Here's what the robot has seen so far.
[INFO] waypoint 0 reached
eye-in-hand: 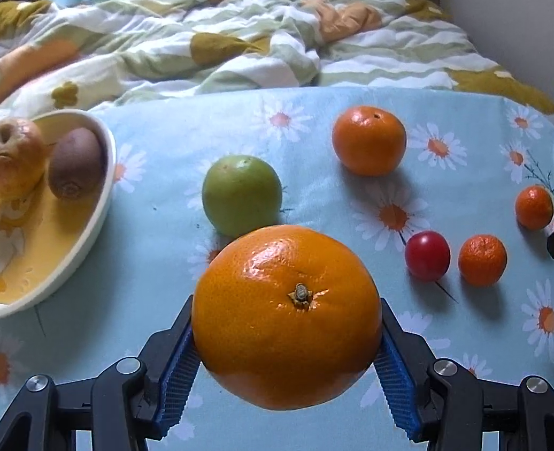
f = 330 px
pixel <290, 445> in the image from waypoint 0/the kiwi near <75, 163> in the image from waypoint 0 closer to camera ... pixel <290, 445> in the image from waypoint 0
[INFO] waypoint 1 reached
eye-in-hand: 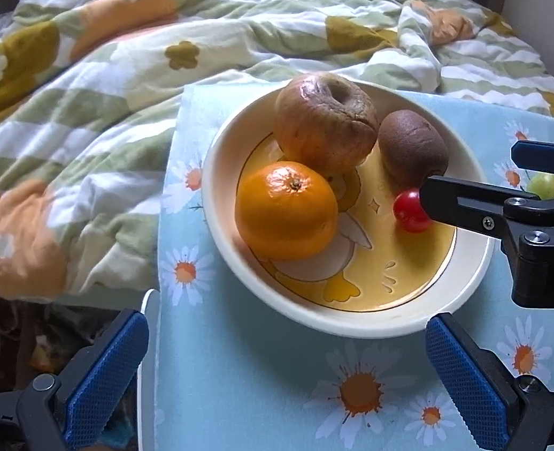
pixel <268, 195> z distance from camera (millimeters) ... 169
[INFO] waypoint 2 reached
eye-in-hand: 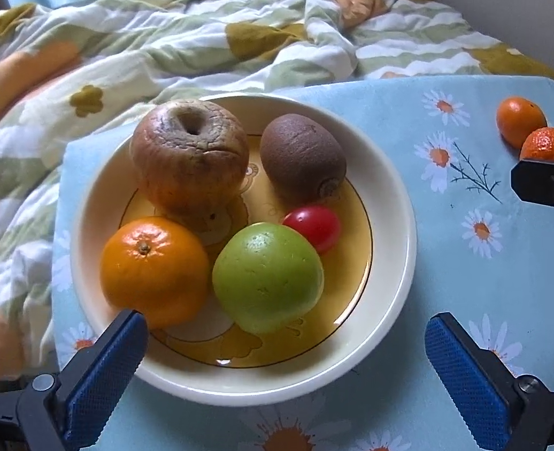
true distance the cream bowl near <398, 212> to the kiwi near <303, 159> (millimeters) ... 64
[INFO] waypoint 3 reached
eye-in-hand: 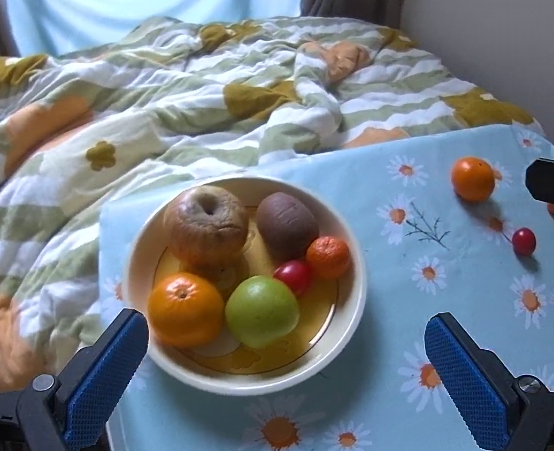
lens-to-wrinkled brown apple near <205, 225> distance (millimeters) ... 242
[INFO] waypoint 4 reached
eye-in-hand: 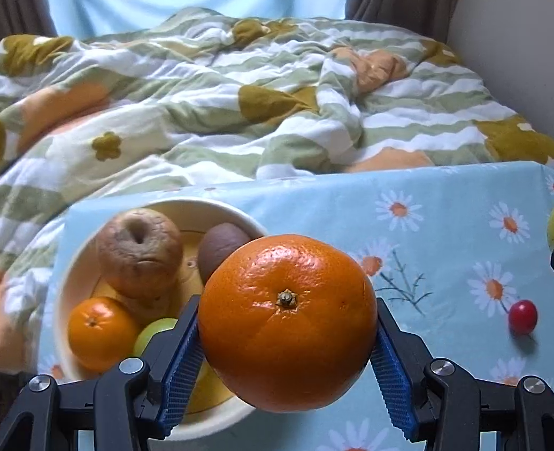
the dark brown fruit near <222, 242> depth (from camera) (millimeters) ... 250
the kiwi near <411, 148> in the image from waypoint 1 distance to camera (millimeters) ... 211
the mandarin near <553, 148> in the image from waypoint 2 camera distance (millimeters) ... 101
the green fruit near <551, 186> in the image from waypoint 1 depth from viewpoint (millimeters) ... 203
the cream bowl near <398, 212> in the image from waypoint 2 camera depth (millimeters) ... 183
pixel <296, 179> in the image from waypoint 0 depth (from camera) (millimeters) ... 249
